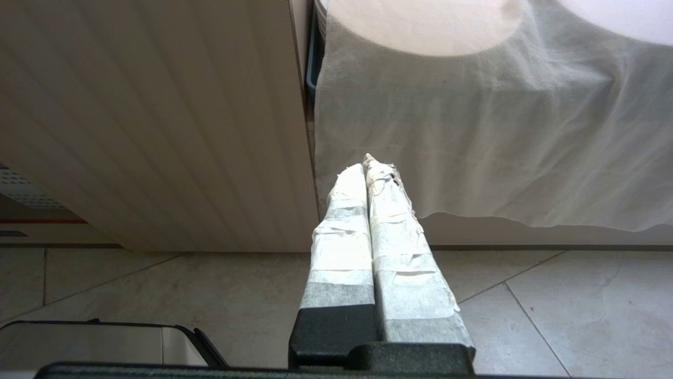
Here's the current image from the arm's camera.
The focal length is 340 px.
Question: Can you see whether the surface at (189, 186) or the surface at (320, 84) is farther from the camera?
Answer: The surface at (189, 186).

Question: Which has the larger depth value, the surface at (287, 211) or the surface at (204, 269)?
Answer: The surface at (204, 269).

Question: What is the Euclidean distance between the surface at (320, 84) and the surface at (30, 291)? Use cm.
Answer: Approximately 78.5 centimetres.

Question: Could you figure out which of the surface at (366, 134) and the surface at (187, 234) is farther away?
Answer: The surface at (187, 234).

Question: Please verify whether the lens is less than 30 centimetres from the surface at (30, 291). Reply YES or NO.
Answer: NO.

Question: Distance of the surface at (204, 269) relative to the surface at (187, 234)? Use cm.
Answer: Approximately 13.1 centimetres.

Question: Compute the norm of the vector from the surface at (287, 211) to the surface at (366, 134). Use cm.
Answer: Approximately 20.9 centimetres.

